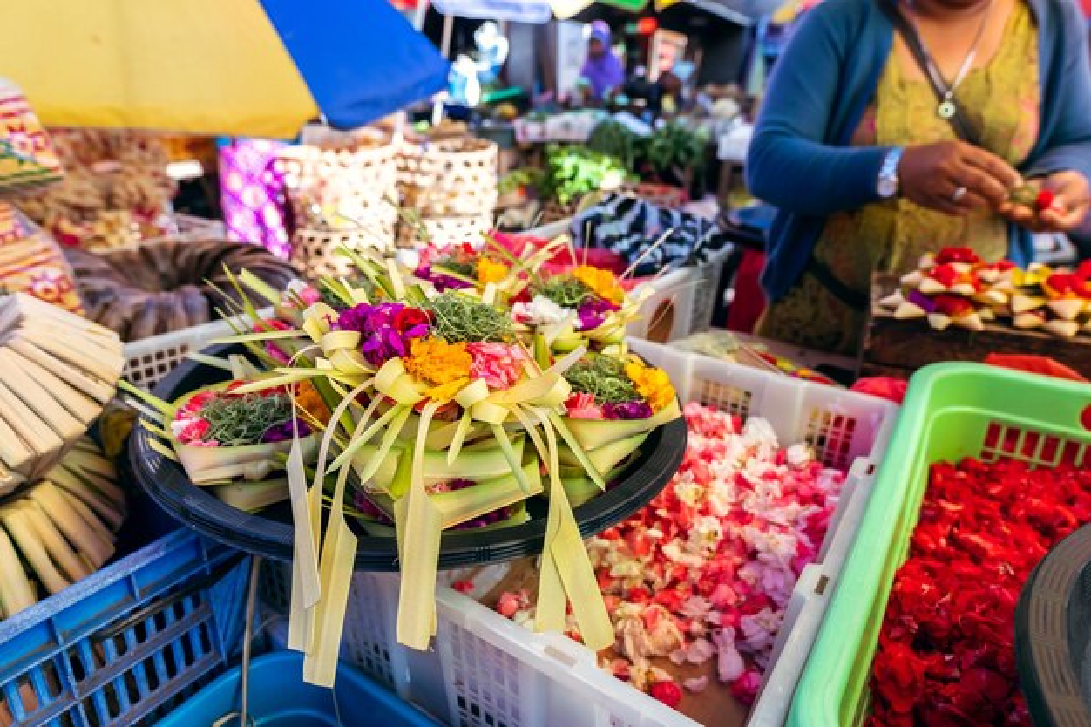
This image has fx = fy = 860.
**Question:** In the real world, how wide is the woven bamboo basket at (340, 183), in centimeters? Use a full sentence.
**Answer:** The physical width of the woven bamboo basket at (340, 183) comes out to 20.5 centimeters.

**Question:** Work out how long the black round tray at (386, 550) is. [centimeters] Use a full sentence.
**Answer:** The longest measurement of the black round tray at (386, 550) is around 35.3 centimeters.

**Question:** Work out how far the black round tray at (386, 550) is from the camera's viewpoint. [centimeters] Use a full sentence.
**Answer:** The distance between the camera and the black round tray at (386, 550) comes out to 56.7 centimeters.

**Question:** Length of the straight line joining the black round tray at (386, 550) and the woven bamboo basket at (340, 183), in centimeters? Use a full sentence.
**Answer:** The woven bamboo basket at (340, 183) lies at a distance from the black round tray at (386, 550) of about 114.0 centimeters.

